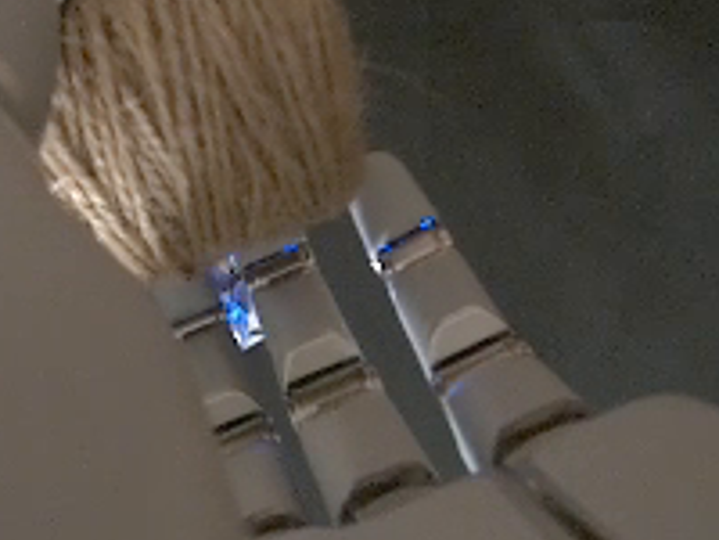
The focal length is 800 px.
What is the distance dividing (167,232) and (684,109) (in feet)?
1.292

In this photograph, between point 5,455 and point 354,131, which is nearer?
point 5,455

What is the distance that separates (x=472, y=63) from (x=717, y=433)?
486 millimetres

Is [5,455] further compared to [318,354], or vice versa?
[318,354]

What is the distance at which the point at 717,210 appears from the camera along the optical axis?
44.7 centimetres

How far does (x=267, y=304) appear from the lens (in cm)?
14.3

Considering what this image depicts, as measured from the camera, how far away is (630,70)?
47.5 cm

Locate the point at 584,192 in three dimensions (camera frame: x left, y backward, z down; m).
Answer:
(-0.117, -0.499, -0.037)

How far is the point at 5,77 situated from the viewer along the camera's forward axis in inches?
2.80

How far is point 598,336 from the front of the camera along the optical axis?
49.7 centimetres

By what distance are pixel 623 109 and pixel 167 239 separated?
1.331 ft

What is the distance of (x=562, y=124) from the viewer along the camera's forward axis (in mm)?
506

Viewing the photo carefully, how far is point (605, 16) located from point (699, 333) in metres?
0.160

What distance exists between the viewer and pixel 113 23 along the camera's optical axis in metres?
0.104

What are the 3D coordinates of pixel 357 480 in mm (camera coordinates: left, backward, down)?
(1, -115, 28)

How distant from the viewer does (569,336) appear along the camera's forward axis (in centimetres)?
51.1

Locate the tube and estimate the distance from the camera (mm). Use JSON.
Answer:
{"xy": [195, 19], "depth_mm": 107}
